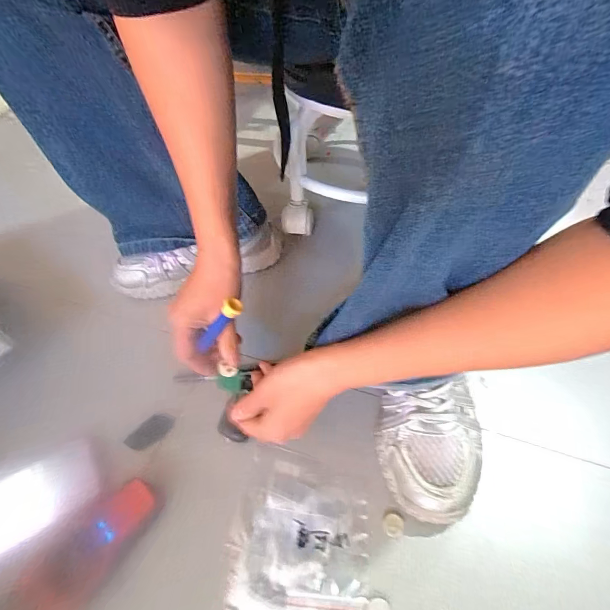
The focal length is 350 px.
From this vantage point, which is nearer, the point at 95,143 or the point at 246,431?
the point at 246,431

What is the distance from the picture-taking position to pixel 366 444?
35.9cm

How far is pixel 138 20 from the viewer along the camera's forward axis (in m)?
0.263

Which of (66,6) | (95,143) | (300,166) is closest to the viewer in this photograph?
(66,6)

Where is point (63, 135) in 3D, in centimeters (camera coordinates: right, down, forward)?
(-24.5, -17.2, 35.3)

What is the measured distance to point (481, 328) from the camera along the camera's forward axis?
0.672 ft

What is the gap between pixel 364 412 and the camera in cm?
37.2

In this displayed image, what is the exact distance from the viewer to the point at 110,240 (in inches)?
42.30

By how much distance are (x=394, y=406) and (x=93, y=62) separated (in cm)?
42.6

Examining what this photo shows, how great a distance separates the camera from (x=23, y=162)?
0.945 meters

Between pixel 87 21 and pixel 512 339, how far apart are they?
16.25 inches

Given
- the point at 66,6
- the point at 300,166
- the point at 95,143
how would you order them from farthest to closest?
the point at 300,166 > the point at 95,143 > the point at 66,6

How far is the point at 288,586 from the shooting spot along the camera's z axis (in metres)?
0.294

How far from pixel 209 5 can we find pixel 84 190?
0.236 metres

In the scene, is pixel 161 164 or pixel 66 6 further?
pixel 161 164

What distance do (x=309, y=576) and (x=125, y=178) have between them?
43.3cm

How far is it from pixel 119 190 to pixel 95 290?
695 mm

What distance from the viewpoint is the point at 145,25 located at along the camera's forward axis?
26.5 centimetres

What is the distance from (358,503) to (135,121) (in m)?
0.442

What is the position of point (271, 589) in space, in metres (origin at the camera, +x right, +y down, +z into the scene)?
(-0.028, 0.240, 0.293)

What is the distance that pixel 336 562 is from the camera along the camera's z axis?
0.305 meters

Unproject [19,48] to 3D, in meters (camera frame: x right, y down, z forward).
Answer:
(-0.245, -0.220, 0.298)

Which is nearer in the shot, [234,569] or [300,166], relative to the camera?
[234,569]
